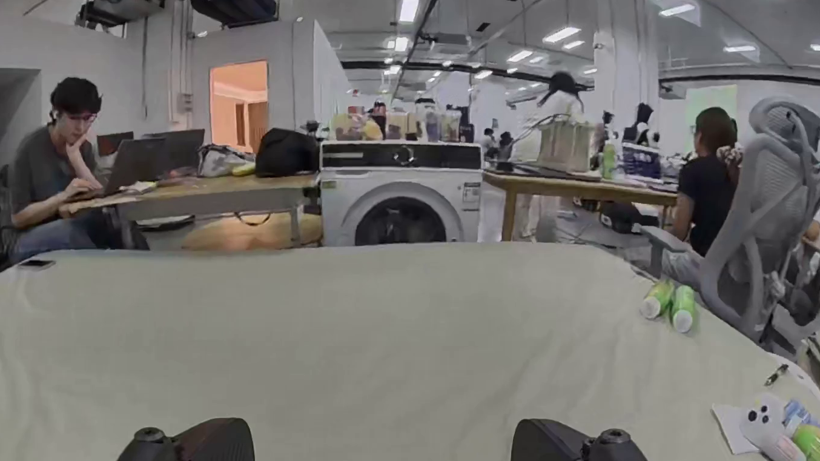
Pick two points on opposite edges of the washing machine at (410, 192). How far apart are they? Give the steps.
True span ≈ 57.4 cm
Edges: (321, 193), (480, 192)
Span in the image = √((480 − 321)² + (193 − 192)²) = 159 px
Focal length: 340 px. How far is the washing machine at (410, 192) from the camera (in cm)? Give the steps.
Distance from the camera = focal length × true span / span in the image = 340 × 57.4 / 159 = 122.7 cm
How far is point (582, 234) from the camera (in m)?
3.292
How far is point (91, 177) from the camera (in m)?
1.027
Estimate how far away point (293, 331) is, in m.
0.507
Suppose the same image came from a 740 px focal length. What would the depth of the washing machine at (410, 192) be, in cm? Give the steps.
Distance from the camera = focal length × true span / span in the image = 740 × 57.4 / 159 = 267.1 cm
